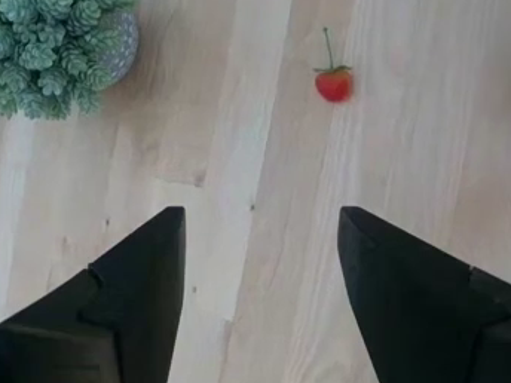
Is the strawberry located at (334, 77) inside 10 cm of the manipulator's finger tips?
No
